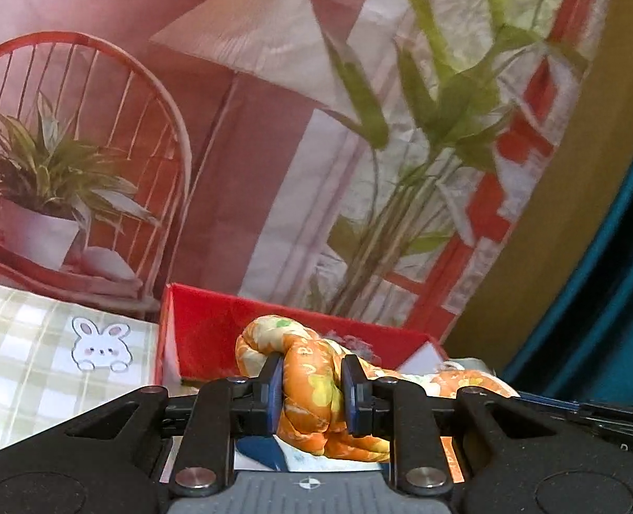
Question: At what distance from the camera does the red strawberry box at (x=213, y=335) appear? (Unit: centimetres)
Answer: 34.8

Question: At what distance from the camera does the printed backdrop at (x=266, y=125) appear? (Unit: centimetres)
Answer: 45.3

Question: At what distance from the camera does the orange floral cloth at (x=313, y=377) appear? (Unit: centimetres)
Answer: 12.1

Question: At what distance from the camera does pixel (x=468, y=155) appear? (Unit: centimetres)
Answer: 51.2

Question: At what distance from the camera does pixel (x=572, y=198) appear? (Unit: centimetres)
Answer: 60.0

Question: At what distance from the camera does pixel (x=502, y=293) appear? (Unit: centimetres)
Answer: 66.5

